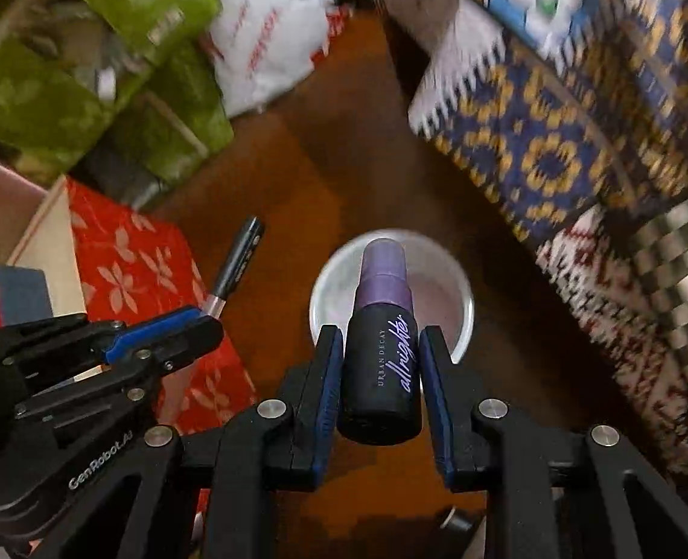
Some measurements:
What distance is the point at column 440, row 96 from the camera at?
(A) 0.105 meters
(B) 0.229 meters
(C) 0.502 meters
B
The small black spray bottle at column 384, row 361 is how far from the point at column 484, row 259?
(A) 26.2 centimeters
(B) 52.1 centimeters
B
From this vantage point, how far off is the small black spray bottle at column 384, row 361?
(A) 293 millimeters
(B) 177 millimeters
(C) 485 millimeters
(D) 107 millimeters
D
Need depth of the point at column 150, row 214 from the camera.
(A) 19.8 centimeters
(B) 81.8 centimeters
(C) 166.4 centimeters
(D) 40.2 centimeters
B
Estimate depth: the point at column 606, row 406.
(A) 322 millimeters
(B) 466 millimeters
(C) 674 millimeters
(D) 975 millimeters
B
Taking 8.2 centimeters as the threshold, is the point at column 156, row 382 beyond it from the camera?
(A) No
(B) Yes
B
